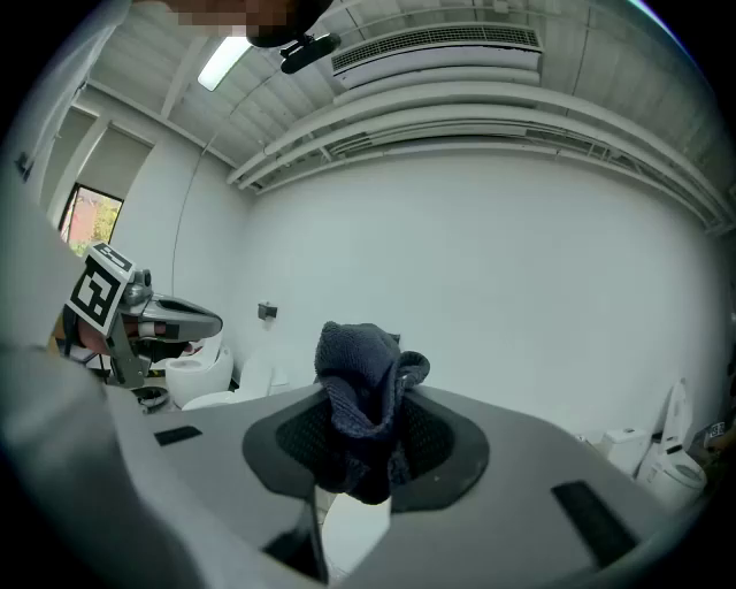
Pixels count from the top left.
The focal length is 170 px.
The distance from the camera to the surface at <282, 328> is 140 cm.
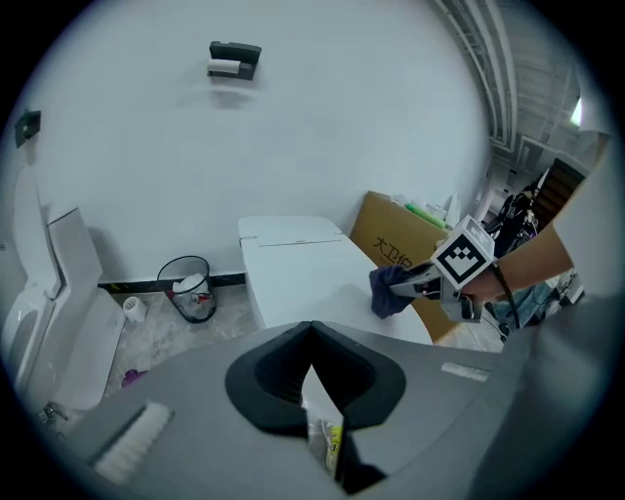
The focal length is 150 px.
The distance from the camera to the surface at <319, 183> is 69 cm.
